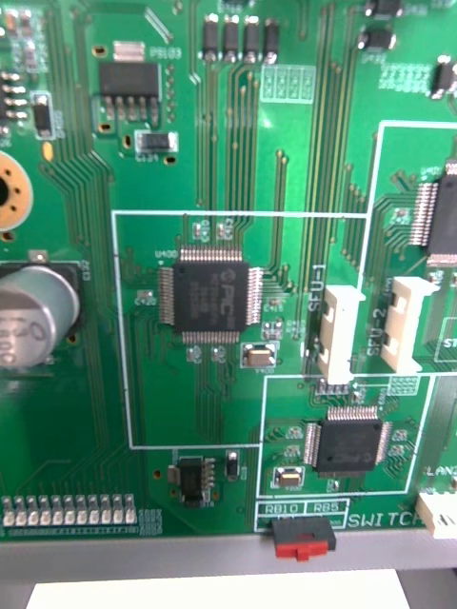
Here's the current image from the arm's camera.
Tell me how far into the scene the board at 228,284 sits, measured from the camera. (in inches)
approx. 2.0 in

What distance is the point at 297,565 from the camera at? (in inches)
approx. 2.7 in

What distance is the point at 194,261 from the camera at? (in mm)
approx. 49 mm

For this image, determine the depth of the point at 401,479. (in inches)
approx. 2.5 in

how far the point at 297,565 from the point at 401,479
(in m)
approx. 0.026 m

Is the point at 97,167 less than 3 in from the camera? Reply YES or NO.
YES

